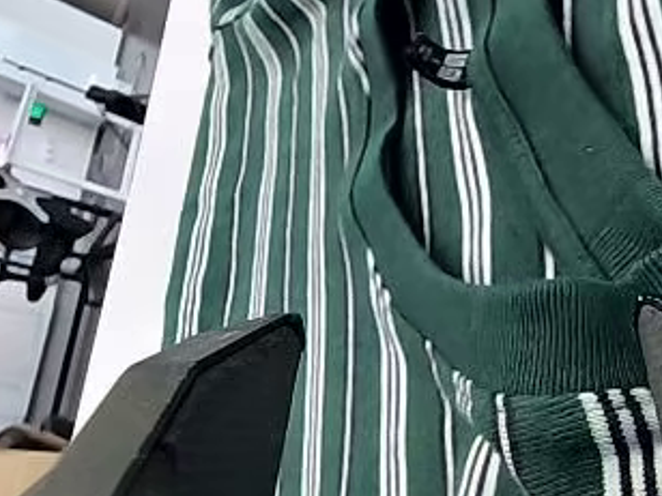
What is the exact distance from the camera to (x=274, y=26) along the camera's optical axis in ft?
1.183

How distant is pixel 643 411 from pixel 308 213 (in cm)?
18.1

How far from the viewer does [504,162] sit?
0.153 meters

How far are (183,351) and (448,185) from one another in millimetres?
111

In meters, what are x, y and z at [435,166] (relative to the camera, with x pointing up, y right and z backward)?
(0.023, 0.029, -0.182)

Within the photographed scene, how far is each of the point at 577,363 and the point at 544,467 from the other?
0.018 metres

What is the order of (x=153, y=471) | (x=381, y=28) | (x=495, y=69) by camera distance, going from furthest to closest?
(x=381, y=28) > (x=495, y=69) > (x=153, y=471)

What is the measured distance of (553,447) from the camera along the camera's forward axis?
10.3 centimetres

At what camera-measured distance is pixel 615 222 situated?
0.382 ft

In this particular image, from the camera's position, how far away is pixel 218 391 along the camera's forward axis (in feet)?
0.240

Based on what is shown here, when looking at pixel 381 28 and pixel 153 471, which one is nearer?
pixel 153 471

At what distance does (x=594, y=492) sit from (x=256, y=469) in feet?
0.181

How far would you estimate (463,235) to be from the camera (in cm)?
16.0

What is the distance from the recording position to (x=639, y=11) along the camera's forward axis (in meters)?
0.133

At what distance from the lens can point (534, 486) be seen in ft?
0.346

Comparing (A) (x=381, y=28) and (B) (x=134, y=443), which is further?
(A) (x=381, y=28)

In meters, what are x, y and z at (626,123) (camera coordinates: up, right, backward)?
(0.025, 0.060, -0.126)

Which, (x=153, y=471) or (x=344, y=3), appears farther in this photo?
(x=344, y=3)

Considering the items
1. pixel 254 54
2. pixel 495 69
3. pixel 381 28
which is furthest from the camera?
pixel 254 54

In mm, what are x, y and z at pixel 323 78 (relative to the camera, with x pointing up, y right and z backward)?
(74, -2, -295)

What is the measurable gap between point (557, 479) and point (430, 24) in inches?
6.17

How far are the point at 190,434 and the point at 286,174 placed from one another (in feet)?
0.775

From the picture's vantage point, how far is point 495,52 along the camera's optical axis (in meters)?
0.163
